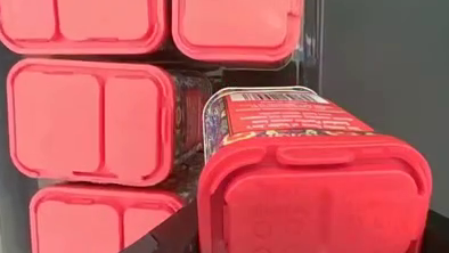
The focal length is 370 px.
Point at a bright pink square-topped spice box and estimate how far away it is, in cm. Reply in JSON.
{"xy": [310, 233], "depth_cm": 7.2}
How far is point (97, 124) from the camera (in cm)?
14.3
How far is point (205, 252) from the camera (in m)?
0.07
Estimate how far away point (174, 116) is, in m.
0.15
